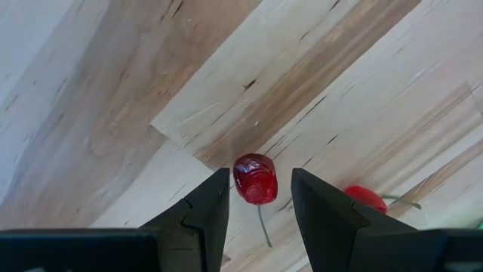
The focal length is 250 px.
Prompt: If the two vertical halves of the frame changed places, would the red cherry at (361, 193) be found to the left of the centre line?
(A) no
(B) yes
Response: B

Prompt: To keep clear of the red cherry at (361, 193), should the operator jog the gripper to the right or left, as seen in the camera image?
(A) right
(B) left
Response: B

